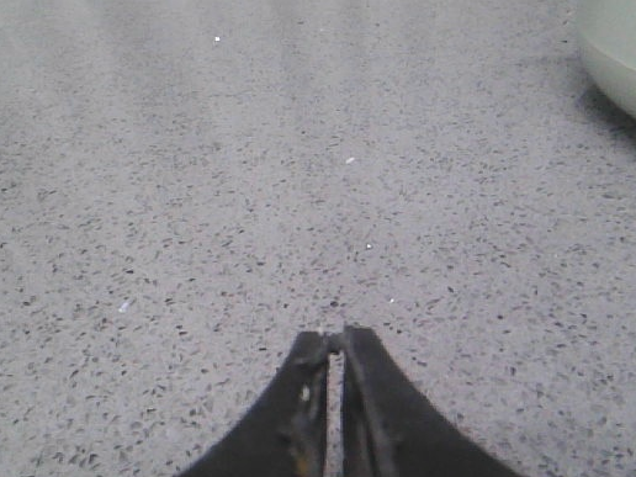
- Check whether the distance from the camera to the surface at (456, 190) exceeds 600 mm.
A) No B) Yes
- A) No
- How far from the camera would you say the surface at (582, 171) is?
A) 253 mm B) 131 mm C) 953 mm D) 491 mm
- A) 253 mm
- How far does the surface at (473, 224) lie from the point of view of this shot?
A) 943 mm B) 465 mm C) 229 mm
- C) 229 mm
